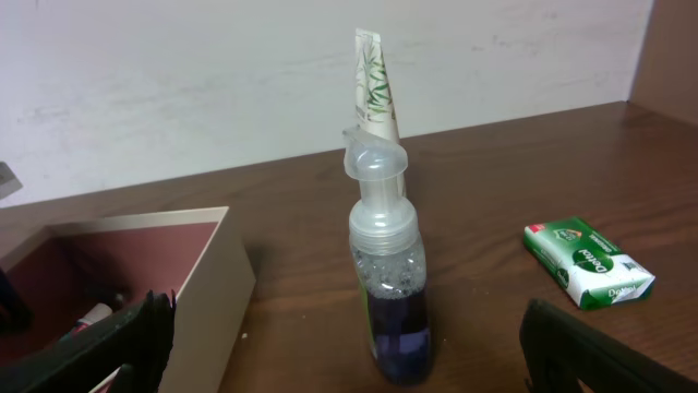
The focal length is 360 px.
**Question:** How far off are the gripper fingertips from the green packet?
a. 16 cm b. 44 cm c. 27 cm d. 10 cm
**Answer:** c

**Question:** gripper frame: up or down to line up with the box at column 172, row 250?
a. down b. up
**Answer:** a

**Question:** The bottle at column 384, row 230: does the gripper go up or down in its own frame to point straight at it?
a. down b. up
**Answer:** a

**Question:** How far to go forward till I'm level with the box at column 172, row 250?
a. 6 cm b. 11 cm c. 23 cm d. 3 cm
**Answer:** c

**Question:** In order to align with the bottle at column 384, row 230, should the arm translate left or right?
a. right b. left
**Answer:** a

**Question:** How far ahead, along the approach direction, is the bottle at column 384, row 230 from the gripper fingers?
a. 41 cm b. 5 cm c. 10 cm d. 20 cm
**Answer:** c

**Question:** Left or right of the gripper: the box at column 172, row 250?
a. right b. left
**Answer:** b

